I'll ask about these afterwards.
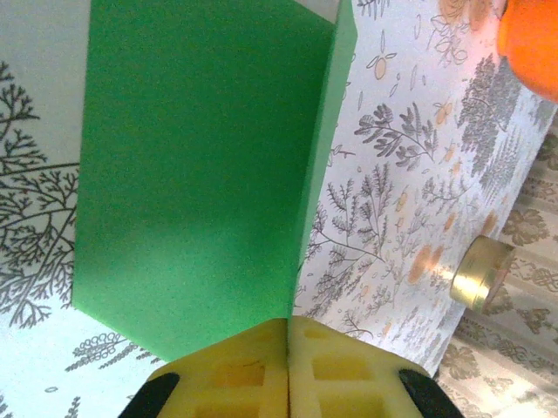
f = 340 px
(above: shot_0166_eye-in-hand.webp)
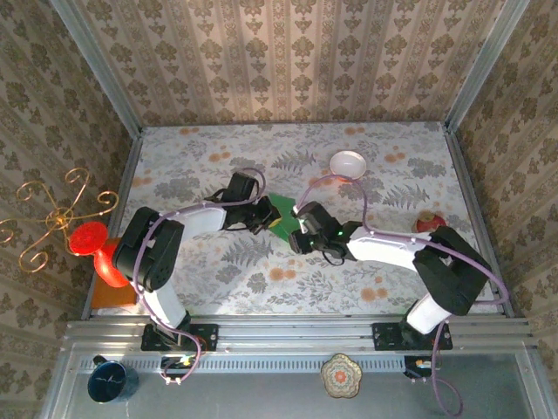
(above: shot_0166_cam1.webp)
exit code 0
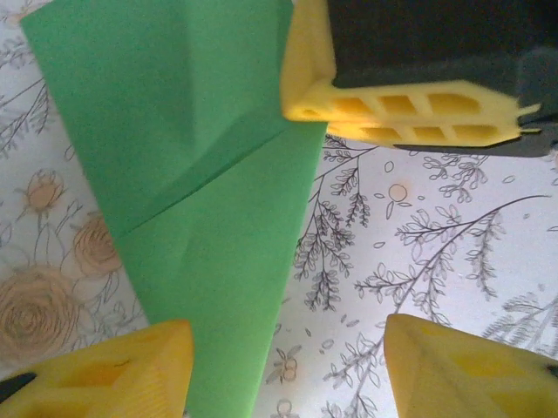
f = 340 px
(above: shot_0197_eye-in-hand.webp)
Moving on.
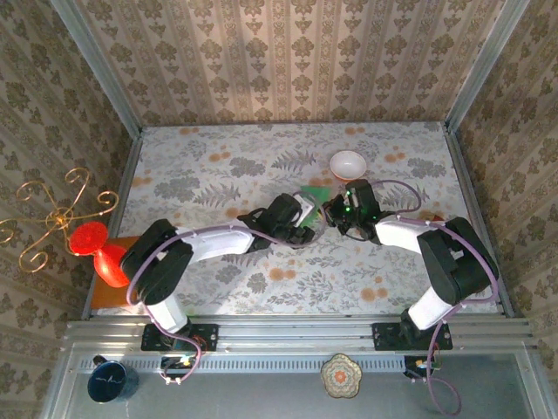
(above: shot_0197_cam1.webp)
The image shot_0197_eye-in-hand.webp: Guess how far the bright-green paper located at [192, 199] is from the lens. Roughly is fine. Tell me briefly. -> About 119 millimeters.
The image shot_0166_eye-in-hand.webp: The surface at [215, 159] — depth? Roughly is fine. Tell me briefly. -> 97 millimeters from the camera.
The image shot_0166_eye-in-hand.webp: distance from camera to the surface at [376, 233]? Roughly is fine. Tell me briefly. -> The camera is 219 millimeters from the surface at [376, 233].
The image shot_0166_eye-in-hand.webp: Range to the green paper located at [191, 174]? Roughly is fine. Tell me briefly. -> 95 millimeters or so.
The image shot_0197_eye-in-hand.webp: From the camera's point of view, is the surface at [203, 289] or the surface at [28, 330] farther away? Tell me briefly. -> That would be the surface at [28, 330].
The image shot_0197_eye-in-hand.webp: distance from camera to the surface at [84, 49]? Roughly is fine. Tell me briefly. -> I'd estimate 133 millimeters.
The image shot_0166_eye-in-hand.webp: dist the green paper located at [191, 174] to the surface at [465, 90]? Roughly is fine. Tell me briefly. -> Around 225 millimeters, point to point.
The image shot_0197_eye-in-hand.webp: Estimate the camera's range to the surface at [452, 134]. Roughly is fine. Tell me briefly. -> It's roughly 85 millimeters from the lens.
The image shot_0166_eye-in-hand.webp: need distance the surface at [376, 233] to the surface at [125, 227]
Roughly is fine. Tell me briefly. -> ~163 millimeters
